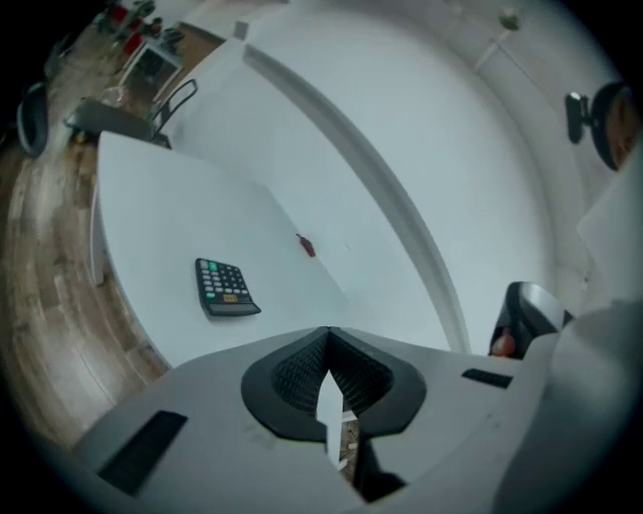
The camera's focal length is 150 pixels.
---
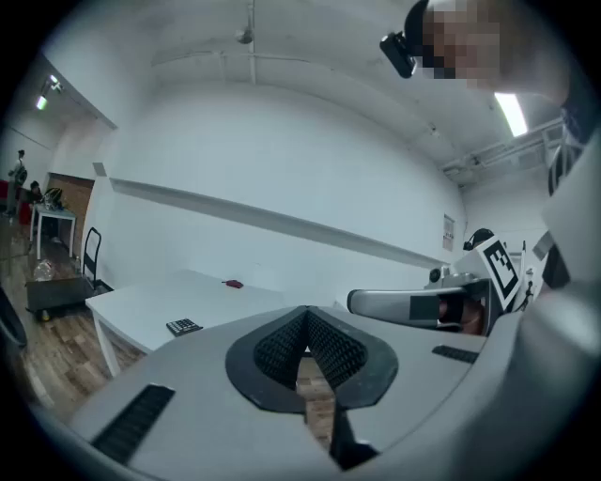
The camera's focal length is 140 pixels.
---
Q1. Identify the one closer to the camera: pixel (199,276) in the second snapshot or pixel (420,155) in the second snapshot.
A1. pixel (199,276) in the second snapshot

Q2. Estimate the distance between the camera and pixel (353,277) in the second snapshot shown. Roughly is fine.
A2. around 124 cm

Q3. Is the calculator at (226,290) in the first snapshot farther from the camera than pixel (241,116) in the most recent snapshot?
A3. nope

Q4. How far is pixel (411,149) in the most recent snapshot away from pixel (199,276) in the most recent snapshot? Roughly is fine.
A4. around 256 cm

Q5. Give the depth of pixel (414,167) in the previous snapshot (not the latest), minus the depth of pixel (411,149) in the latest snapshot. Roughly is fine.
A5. -65 cm

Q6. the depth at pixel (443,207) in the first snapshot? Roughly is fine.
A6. around 66 cm

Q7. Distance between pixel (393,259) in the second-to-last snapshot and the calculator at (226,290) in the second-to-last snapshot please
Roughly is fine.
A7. around 85 cm

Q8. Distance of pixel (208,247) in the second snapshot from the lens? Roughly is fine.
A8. around 103 cm

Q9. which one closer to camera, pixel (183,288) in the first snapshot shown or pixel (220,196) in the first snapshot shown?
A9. pixel (183,288) in the first snapshot shown

